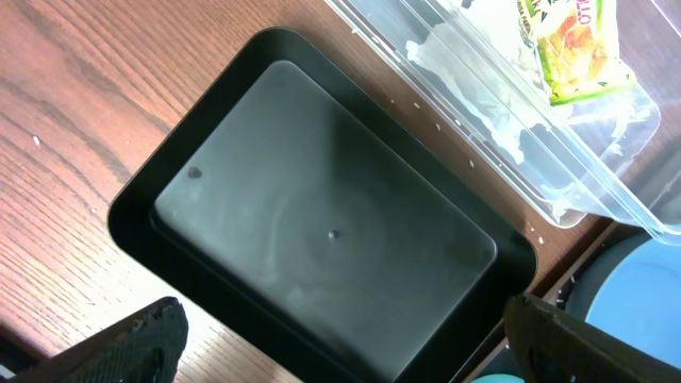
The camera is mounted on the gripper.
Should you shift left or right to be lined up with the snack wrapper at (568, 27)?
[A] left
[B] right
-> [B]
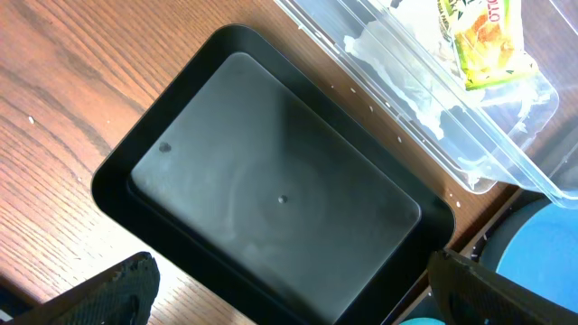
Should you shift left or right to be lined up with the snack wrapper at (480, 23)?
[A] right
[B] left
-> [A]
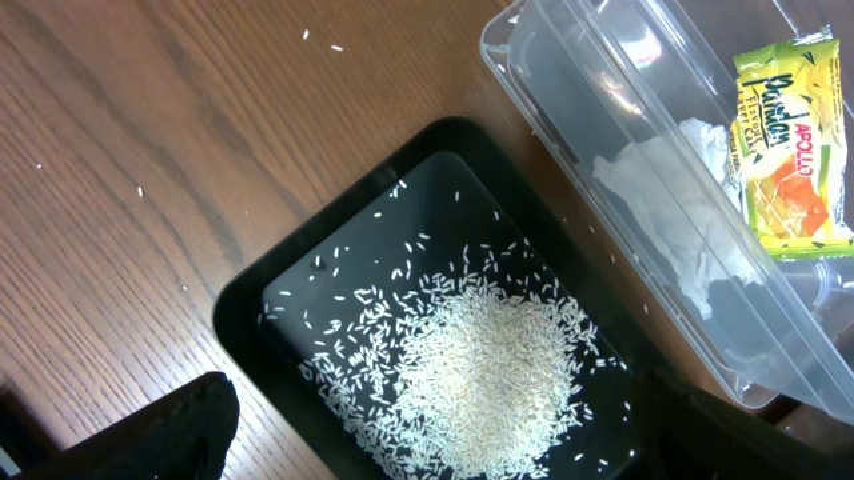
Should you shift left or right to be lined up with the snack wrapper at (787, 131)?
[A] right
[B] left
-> [A]
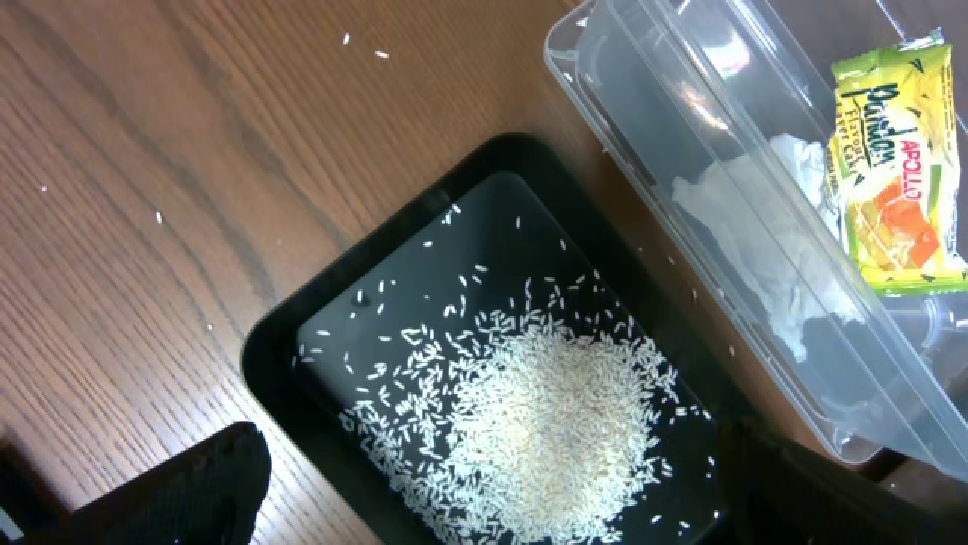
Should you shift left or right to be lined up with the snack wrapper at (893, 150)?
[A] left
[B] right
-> [B]
